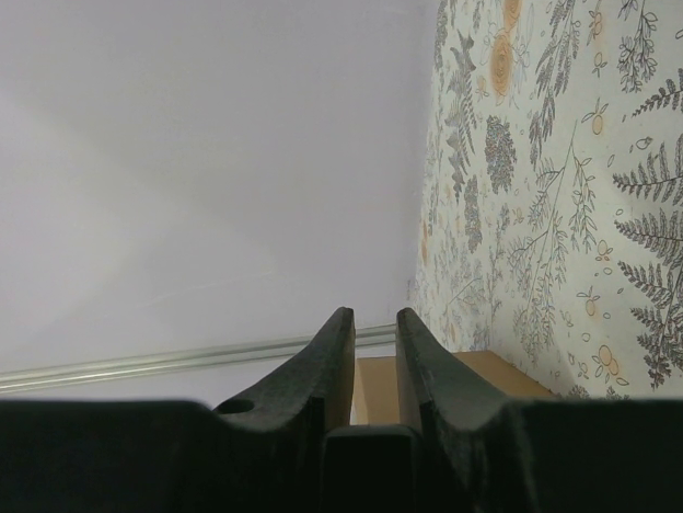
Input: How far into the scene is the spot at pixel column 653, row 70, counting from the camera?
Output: Looks like 0.164 metres.
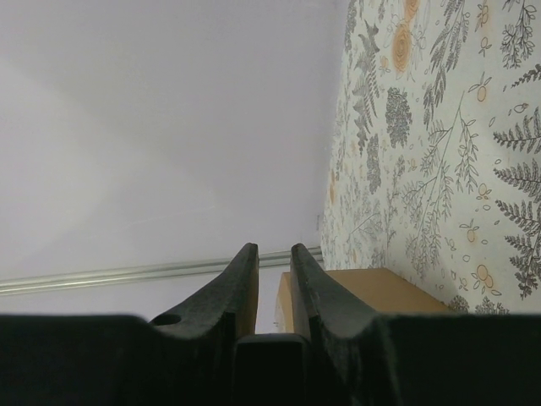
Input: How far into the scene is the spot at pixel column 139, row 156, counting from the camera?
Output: Looks like 0.662 metres.
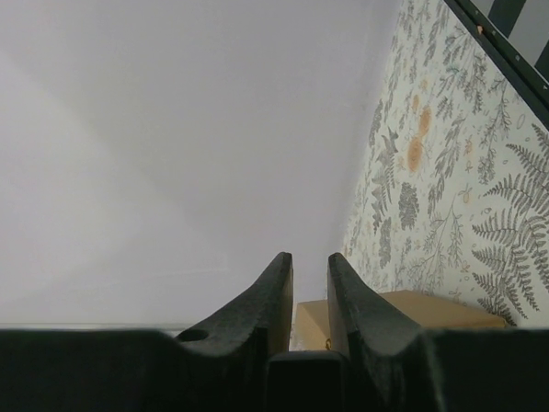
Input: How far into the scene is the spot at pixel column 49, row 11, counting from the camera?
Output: Looks like 0.550 metres.
